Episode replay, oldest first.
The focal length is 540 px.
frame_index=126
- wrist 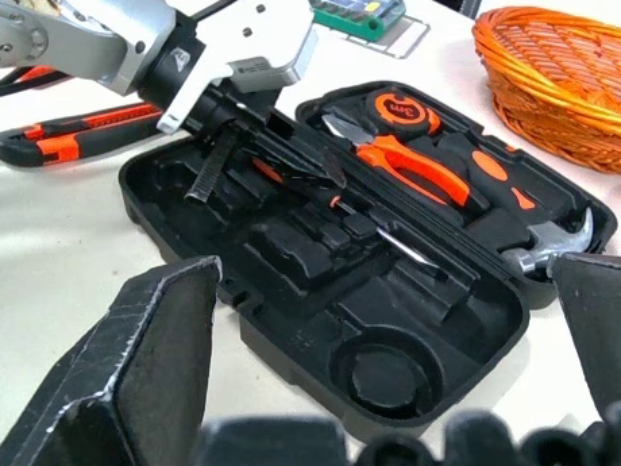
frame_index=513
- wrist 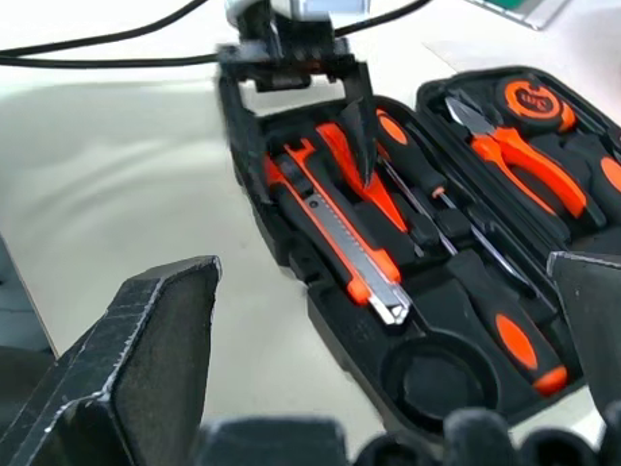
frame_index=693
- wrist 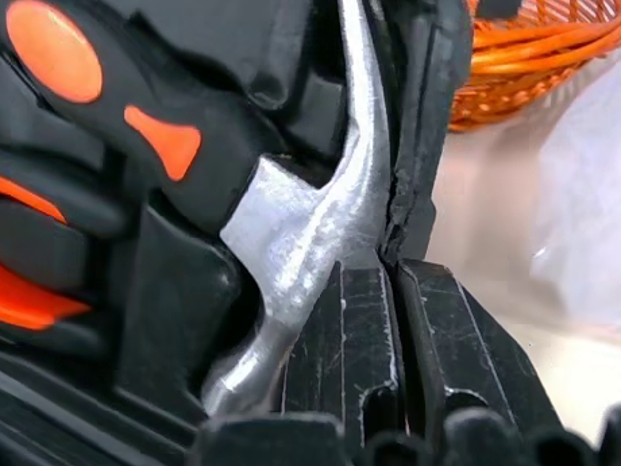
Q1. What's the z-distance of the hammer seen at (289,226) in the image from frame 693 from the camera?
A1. approx. 12.4 cm

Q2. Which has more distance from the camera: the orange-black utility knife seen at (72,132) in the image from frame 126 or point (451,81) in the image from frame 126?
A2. point (451,81) in the image from frame 126

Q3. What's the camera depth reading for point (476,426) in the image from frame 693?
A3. approx. 5.9 cm

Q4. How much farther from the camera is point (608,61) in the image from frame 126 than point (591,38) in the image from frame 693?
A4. 28.7 cm

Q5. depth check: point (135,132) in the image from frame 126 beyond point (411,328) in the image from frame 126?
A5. yes

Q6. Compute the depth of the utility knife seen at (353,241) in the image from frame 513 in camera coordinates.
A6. approx. 30.1 cm

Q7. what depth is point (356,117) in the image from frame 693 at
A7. approx. 11.4 cm

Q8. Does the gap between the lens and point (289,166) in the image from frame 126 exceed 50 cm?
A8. no

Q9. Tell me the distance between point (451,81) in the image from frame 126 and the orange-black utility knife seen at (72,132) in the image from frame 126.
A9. approx. 38.4 cm

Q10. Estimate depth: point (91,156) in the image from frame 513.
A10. approx. 35.8 cm

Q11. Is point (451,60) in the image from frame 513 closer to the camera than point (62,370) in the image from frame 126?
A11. no

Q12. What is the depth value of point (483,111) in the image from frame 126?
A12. approx. 53.0 cm

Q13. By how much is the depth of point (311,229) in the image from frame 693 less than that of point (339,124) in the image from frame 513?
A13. 23.7 cm

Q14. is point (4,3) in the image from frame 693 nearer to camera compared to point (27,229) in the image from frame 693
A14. yes

